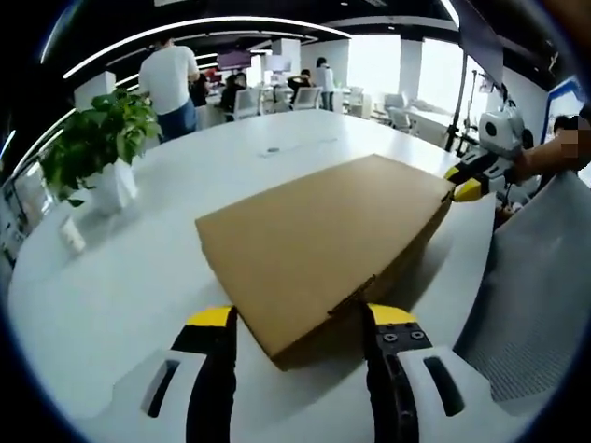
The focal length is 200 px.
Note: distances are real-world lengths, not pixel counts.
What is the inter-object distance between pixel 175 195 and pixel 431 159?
31.44 inches

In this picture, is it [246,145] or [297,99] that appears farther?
[297,99]

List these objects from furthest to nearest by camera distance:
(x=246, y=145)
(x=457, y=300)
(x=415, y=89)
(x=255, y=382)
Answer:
(x=415, y=89), (x=246, y=145), (x=457, y=300), (x=255, y=382)

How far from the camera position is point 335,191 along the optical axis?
0.192 meters

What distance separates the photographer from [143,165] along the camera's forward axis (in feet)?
1.938

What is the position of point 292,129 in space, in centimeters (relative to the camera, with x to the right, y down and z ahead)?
(-1.4, -38.3, 75.9)

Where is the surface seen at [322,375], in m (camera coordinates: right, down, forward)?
(0.025, 0.152, 0.150)

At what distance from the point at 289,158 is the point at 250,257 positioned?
0.431 meters

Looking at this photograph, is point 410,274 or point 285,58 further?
point 285,58

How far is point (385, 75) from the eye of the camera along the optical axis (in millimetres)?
3682

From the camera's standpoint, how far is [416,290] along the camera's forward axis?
8.35 inches

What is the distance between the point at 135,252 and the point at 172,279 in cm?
12.0

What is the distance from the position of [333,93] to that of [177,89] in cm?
321.1

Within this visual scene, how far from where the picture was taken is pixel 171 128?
1235 millimetres

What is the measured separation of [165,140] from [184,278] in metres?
1.603

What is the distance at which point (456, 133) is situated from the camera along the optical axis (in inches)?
29.41

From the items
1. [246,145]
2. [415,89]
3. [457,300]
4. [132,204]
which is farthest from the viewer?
[415,89]

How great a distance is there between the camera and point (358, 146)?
0.592 meters

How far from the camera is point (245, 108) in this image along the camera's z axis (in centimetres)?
236.6

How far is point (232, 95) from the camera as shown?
7.302ft

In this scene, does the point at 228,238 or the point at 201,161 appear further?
the point at 201,161

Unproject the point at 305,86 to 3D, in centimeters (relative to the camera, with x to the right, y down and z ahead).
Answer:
(14.1, -206.6, 251.2)

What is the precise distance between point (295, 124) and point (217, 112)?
224.7 cm
